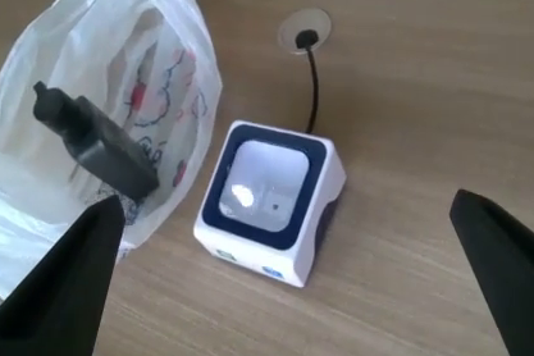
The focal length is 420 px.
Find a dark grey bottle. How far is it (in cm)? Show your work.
Location: (108, 154)
Endpoints: (36, 91), (152, 190)
Apparent size = √((152 - 36)² + (190 - 91)²) = 153 px
Physical size ≈ 14.0 cm
Distance from the camera = focal length · physical size / apparent size = 420 · 14.0 / 153 = 38.4 cm
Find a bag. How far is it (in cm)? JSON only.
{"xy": [122, 51], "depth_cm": 50.0}
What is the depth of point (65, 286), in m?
0.09
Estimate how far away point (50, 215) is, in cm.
36.5
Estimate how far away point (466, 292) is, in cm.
33.0
